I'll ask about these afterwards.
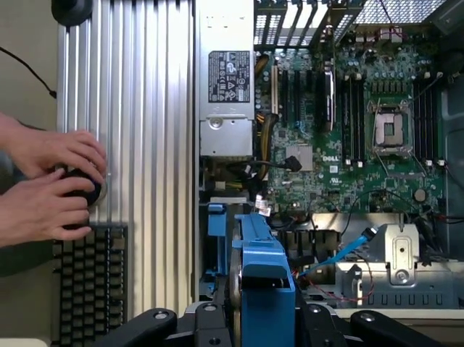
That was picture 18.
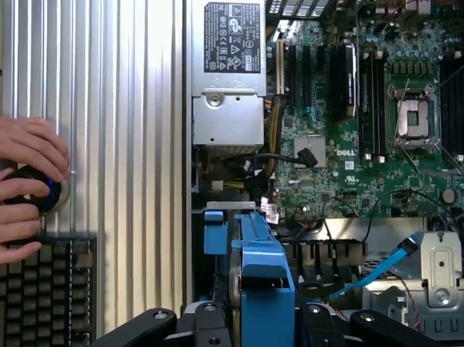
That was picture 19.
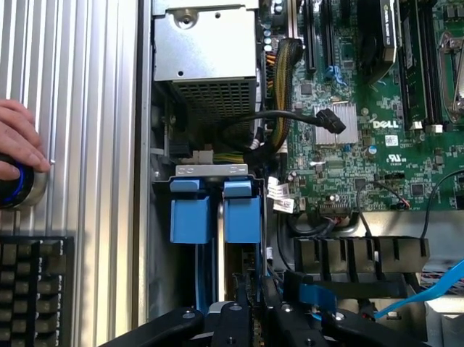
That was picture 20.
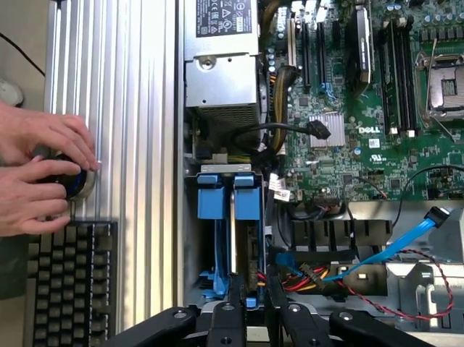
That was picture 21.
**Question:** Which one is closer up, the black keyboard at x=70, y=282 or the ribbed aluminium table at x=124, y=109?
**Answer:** The black keyboard.

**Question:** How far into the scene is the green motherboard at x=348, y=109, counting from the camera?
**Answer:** 38.0 cm.

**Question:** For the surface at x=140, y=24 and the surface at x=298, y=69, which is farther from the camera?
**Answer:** The surface at x=140, y=24.

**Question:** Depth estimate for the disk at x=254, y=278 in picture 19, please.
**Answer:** 10.2 cm.

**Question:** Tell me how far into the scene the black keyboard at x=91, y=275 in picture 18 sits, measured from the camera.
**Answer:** 47.8 cm.

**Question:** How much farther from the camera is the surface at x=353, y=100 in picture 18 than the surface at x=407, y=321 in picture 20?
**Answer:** 26.9 cm.

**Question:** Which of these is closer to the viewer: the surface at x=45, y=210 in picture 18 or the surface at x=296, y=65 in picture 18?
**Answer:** The surface at x=45, y=210 in picture 18.

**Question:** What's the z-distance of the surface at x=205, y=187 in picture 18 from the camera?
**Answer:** 36.9 cm.

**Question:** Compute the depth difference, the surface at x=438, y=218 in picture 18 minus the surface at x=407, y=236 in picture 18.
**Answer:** 6.9 cm.

